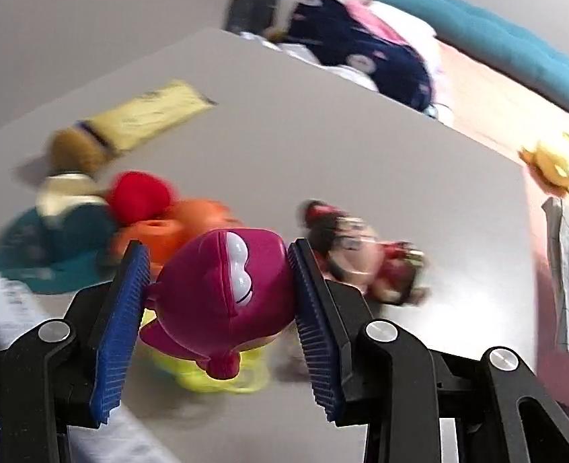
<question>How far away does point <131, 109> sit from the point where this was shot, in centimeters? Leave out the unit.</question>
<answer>32</answer>
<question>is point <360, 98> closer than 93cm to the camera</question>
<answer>Yes</answer>
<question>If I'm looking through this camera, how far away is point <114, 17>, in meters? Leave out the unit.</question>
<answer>0.37</answer>
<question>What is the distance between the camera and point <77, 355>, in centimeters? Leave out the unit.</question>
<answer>7</answer>
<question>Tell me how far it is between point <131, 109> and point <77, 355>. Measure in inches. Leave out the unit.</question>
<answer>12</answer>
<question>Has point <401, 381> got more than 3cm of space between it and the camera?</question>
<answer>Yes</answer>
